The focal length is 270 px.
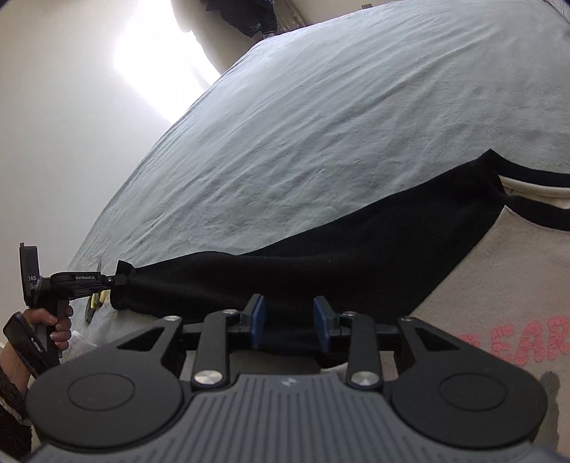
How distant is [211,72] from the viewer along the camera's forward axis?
175.0cm

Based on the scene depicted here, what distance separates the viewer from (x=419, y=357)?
0.060m

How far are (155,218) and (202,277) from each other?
1.049ft

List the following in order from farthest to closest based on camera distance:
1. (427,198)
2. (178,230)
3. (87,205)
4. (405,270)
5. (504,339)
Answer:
(87,205) → (178,230) → (427,198) → (405,270) → (504,339)

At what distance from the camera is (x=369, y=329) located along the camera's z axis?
0.082 m

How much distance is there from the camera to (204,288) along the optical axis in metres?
0.234

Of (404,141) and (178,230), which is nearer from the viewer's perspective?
(404,141)

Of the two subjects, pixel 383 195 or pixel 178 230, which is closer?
pixel 383 195

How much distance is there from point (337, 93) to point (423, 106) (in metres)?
0.170

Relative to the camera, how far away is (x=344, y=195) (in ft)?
0.843

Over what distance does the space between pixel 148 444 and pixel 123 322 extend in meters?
0.392

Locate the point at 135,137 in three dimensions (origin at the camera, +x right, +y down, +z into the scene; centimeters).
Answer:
(-92.1, -58.3, 139.2)

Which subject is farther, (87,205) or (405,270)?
(87,205)

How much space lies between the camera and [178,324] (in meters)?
0.083

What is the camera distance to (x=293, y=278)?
7.50 inches

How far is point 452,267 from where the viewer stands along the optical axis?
0.515 feet

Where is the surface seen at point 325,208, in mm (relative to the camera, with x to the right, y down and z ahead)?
(40, -23, 259)

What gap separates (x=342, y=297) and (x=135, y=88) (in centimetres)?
179.0

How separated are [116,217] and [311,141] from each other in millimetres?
641

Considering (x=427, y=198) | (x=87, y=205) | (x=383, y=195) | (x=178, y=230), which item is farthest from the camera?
(x=87, y=205)

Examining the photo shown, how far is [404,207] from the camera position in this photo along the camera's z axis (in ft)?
0.665

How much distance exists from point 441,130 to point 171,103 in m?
1.784

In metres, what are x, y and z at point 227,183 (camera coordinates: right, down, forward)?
(-0.088, -0.075, 0.401)
